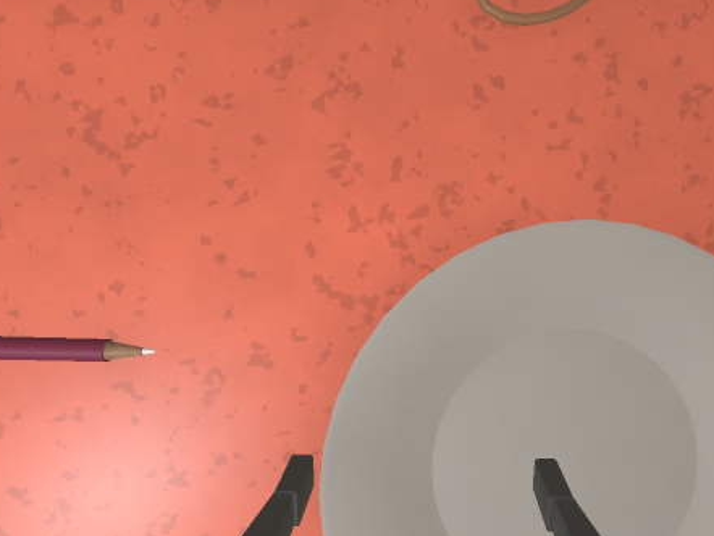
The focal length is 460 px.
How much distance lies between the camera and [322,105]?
0.200 meters

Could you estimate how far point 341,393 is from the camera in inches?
6.85

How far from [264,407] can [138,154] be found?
0.378 feet

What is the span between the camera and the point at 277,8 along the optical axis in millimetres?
202

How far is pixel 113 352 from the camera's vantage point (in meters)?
0.193

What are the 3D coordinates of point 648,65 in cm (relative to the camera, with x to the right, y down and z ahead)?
(13.0, -9.0, 19.5)

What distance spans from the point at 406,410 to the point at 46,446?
0.145 meters

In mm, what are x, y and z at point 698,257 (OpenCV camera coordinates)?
(136, -4, 170)

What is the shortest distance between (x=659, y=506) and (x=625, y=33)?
0.210 meters

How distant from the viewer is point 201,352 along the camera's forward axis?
0.656 ft

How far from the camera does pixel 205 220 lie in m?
0.201

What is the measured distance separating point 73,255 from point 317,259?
97mm

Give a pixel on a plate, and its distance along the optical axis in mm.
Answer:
[629, 428], 187 mm

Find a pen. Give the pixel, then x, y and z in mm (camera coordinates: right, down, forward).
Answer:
[15, 347], at (-128, 31, 194)

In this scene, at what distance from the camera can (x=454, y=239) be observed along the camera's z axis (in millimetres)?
196

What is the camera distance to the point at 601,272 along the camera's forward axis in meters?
0.179
